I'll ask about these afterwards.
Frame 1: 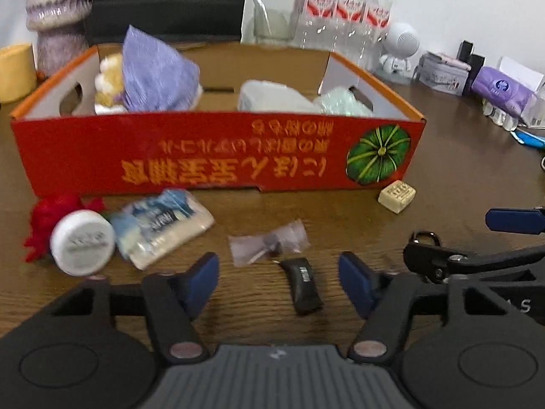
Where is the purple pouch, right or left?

left

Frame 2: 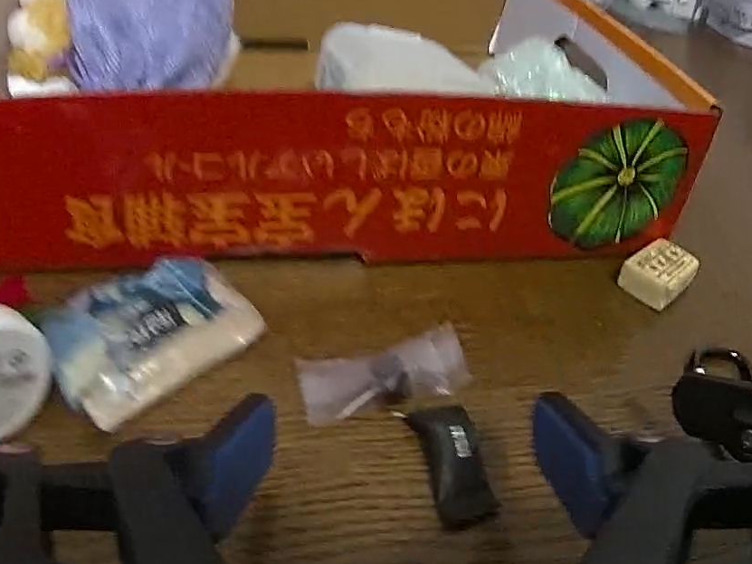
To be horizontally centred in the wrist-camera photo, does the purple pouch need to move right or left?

right

